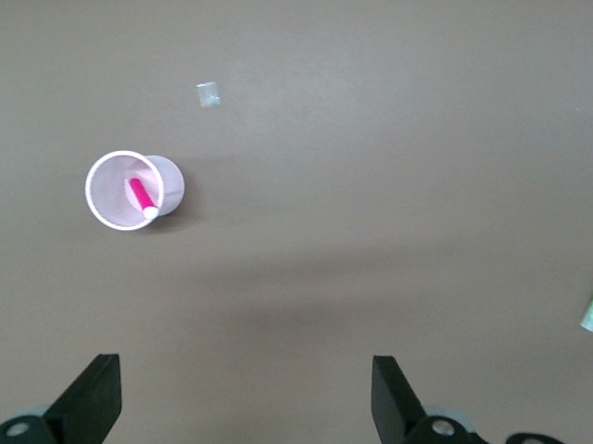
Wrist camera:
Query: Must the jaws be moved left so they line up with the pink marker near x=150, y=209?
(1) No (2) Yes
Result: (2) Yes
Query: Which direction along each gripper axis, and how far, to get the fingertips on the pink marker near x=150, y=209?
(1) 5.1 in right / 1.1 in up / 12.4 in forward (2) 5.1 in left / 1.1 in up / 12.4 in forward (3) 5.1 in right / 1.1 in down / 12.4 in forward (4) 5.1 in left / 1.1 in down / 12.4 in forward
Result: (2) 5.1 in left / 1.1 in up / 12.4 in forward
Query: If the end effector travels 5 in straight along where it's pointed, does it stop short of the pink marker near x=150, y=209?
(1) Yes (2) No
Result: (1) Yes
